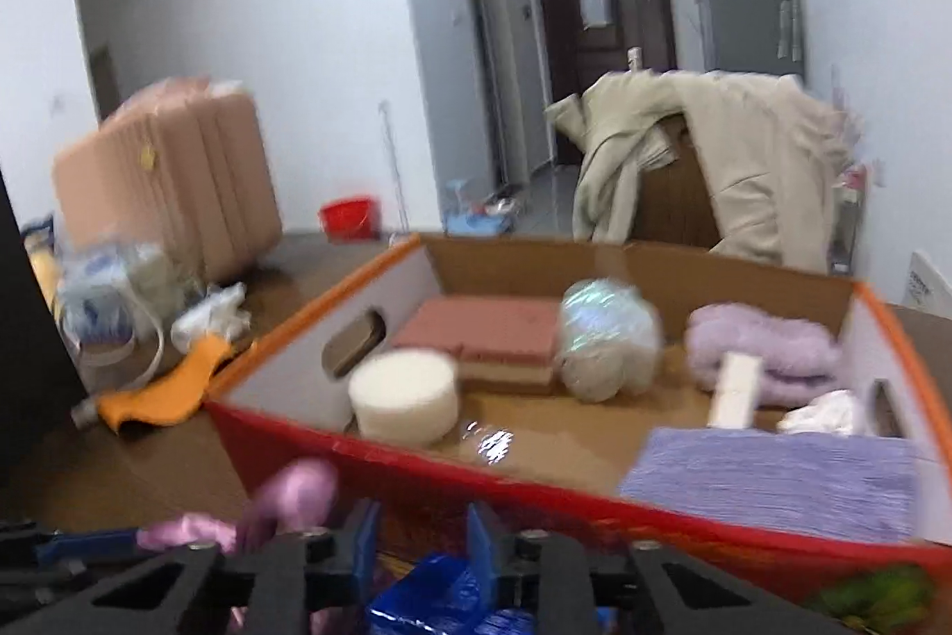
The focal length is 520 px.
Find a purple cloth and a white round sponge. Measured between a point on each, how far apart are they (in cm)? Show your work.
Purple cloth: pixel (782, 479), depth ≈ 17.0 cm
White round sponge: pixel (403, 395), depth ≈ 27.5 cm
Gap in the image plane ≈ 15.9 cm
Depth gap = 27.5 - 17.0 = 10.5 cm
Total distance = √(gap in the image plane² + depth gap²) = √(15.9² + 10.5²) = 19.1 cm
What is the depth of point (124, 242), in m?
0.447
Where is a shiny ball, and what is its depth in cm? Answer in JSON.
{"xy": [612, 340], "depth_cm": 26.6}
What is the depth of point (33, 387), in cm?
35.0
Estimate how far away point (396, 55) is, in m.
2.266
